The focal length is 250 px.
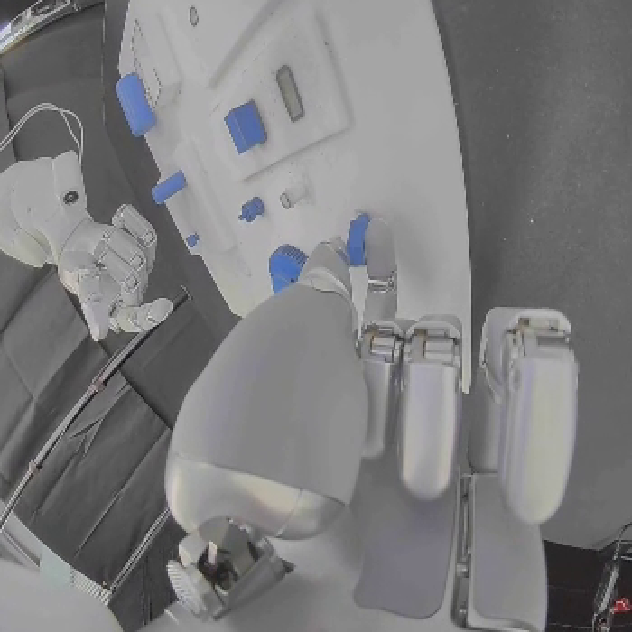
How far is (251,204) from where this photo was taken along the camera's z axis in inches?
7.52

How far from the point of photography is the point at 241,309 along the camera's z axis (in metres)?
0.372

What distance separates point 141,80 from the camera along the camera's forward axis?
0.635 ft

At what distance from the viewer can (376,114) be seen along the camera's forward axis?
99 mm

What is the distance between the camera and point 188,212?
10.70 inches

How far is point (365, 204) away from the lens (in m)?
0.134

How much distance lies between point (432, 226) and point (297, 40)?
0.339 feet

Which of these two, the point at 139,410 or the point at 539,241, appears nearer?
the point at 539,241

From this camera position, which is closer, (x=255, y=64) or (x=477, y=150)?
(x=477, y=150)

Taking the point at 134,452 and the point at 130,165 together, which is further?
the point at 134,452

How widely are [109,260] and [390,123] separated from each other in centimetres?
27.2

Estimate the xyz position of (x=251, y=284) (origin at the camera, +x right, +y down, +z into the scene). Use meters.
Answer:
(-0.079, -0.031, 0.294)

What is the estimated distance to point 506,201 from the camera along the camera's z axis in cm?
8.5

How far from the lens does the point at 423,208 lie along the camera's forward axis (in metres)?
0.112

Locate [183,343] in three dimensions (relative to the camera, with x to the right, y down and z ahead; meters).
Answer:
(-0.561, 0.100, 0.957)

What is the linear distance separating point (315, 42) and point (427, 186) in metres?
0.079

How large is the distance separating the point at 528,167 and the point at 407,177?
2.30 inches

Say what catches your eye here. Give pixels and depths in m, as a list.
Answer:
- board (418,96): 0.083 m
